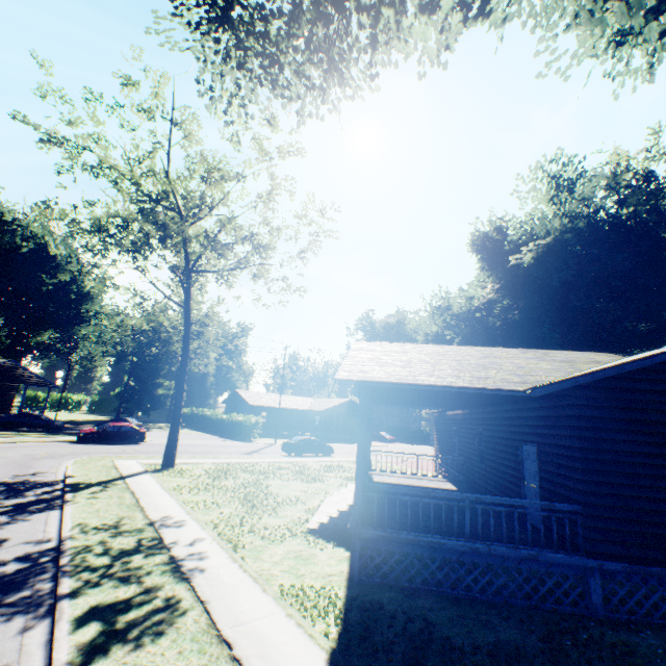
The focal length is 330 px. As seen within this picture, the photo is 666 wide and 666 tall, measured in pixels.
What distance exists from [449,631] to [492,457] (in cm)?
822

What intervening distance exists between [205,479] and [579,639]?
15.4 m

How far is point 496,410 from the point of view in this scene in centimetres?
1280

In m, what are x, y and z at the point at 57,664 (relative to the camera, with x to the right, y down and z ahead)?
(-3.65, 4.39, 4.41)

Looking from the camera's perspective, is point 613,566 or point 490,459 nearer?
point 613,566

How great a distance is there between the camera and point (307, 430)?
5562 cm

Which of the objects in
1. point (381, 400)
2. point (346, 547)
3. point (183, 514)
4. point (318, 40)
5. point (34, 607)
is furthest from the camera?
point (318, 40)

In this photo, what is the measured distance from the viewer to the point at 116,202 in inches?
799

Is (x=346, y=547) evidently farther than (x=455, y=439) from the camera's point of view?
No

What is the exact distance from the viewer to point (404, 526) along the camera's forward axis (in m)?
8.55

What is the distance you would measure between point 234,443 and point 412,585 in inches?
1211

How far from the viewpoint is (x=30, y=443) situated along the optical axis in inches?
948

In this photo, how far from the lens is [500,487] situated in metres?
12.1

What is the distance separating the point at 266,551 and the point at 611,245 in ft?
88.0

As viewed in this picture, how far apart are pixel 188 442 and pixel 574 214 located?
36933 millimetres

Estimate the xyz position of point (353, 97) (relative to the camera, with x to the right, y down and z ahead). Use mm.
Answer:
(1283, -14908, 21062)

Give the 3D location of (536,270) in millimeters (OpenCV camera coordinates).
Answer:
(12753, -3947, 20875)

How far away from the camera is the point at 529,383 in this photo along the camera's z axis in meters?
8.03

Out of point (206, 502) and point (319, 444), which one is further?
point (319, 444)

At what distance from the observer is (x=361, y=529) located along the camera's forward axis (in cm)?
779

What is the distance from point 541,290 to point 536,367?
15.5 meters

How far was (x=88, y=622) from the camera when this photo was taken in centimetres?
528

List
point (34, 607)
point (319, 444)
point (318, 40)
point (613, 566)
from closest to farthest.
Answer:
point (34, 607), point (613, 566), point (318, 40), point (319, 444)
